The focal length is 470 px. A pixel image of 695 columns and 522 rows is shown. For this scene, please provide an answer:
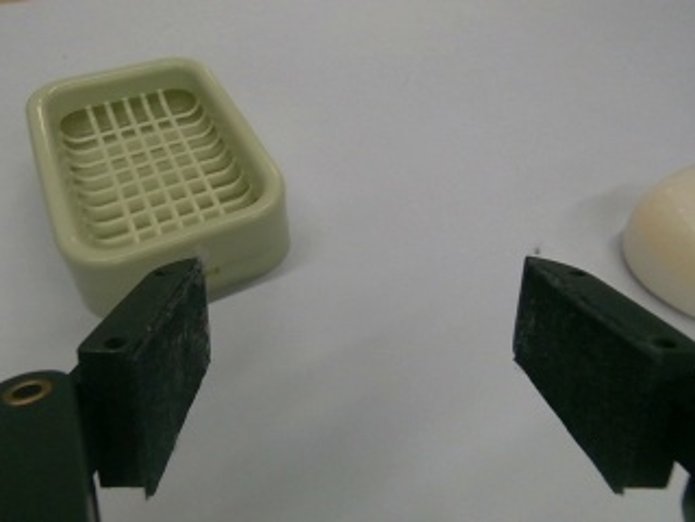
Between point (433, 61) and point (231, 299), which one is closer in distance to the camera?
point (231, 299)

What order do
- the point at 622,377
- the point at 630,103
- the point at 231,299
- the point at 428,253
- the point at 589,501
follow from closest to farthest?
the point at 622,377 < the point at 589,501 < the point at 231,299 < the point at 428,253 < the point at 630,103

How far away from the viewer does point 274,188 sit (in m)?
0.176

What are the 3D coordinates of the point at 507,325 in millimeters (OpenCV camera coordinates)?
(62, 25, 188)

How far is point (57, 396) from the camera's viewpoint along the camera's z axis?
0.062 m

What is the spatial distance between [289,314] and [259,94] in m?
0.152

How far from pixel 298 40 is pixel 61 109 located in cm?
16.6

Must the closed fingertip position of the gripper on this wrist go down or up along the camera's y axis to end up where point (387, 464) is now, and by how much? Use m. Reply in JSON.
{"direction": "down", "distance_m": 0.057}

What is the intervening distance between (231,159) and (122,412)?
161 mm

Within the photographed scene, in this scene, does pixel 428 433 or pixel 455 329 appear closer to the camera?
pixel 428 433

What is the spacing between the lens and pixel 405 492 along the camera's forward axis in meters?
0.145

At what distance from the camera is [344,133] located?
25.6 centimetres

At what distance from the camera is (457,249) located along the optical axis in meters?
0.211

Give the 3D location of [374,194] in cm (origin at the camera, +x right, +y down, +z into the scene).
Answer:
(1.3, -3.2, 22.8)

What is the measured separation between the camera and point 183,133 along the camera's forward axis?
22.3cm

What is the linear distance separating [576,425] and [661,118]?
275mm

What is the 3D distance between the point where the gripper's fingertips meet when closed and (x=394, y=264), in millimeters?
90

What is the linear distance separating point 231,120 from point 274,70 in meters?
0.103

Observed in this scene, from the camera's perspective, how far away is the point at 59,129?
8.14 inches

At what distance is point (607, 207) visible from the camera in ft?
0.778

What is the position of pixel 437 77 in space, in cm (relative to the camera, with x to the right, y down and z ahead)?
(5.6, -11.5, 30.0)

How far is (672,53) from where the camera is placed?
34.4 cm

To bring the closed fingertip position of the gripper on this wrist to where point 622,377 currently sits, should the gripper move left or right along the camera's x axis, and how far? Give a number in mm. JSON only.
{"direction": "right", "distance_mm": 41}

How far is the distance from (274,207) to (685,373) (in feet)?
0.433

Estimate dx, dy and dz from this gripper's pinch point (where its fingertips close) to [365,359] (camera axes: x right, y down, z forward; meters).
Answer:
(0.005, 0.028, 0.058)

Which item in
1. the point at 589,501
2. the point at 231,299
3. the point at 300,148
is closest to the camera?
the point at 589,501
